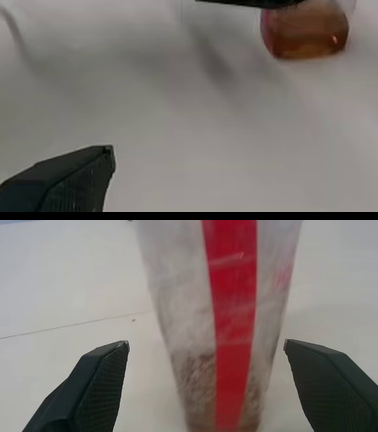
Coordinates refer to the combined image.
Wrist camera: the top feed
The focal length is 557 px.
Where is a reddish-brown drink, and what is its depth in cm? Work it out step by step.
Position in the image: (304, 30)
Edge pixels: (263, 41), (348, 21)
Size in the image = √((348 - 263)² + (41 - 21)²) = 87 px
True size ≈ 5.8 cm
Depth = focal length · true size / size in the image = 557 · 5.8 / 87 = 37.1 cm
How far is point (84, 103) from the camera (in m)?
0.325
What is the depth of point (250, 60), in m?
0.368
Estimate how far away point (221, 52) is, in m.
0.373
